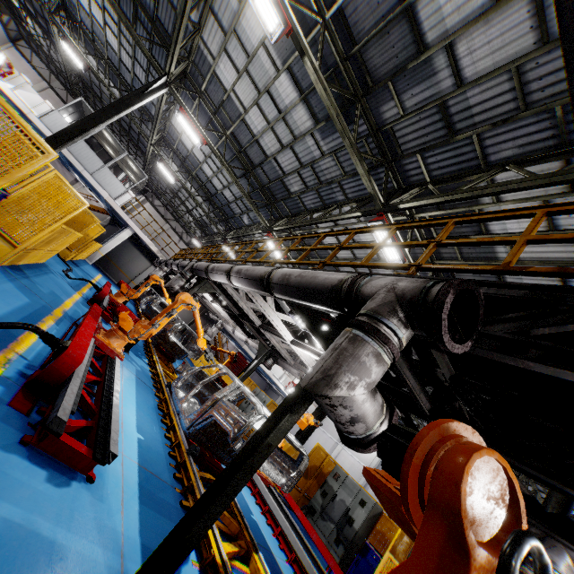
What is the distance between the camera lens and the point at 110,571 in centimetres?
257

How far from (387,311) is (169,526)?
4.00 metres

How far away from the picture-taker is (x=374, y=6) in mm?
6168

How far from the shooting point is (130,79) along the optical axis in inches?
663

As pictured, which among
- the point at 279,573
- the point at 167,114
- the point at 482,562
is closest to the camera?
the point at 482,562

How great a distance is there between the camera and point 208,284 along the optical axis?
33.5 ft

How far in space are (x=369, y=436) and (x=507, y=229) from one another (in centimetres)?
764

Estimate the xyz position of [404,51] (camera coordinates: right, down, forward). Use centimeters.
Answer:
(259, -521, 636)

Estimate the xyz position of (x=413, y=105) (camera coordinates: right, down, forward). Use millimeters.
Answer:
(3072, -4427, 6996)

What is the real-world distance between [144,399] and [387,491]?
285 inches

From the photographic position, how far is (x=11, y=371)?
369 cm

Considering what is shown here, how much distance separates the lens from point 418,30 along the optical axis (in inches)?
232

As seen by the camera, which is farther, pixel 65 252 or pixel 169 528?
pixel 65 252

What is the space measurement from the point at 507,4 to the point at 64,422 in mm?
9003

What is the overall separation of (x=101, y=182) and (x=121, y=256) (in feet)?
21.5

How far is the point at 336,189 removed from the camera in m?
11.0

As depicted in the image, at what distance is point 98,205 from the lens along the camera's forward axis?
3011cm

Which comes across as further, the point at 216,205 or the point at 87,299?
the point at 216,205

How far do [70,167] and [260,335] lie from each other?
2172 centimetres

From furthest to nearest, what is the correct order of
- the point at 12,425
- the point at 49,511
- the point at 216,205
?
the point at 216,205, the point at 12,425, the point at 49,511

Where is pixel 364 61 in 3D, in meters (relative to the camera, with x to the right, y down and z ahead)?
(1.91, -5.56, 7.07)

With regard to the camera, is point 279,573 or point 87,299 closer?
point 279,573

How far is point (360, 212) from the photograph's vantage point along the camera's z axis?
9133 mm
